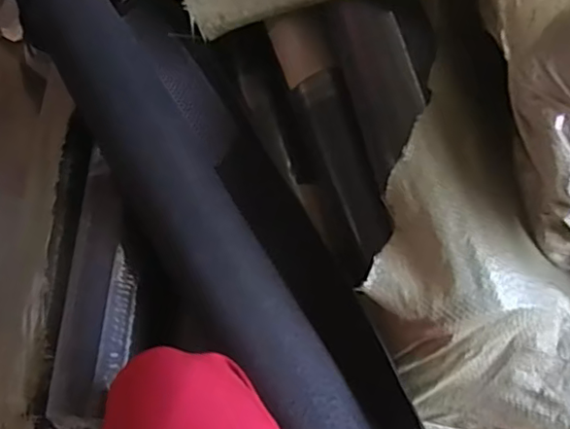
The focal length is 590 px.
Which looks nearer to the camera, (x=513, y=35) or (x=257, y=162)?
(x=513, y=35)

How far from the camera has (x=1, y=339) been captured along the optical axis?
2.503 ft

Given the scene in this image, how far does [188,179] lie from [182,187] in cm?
1.2

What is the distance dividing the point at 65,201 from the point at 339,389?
18.87 inches

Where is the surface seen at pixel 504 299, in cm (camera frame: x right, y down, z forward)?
(19.4, 7.7, 59.0)

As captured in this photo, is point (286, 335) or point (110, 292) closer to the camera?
point (286, 335)

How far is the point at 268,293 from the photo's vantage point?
65.9 cm

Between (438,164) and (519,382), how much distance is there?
23.4cm

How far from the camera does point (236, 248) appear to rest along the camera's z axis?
672mm

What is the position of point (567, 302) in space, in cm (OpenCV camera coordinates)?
(27.2, 8.6, 65.2)

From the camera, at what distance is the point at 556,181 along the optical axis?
561 mm

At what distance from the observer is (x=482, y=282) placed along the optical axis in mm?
592

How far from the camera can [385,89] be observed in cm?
73.8

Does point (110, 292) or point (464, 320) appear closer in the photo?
point (464, 320)

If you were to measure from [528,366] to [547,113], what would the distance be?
0.842 ft

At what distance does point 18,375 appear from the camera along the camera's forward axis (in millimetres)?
726

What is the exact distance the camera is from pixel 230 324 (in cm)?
65.6

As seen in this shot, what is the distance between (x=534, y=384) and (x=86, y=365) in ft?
1.588

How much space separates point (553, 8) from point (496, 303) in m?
0.256

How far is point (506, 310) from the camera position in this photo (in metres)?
0.590

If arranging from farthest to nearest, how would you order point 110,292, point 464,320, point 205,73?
point 205,73 > point 110,292 > point 464,320

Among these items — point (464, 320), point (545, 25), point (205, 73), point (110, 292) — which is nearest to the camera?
point (545, 25)

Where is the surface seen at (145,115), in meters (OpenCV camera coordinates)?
(-0.180, -0.126, 0.727)
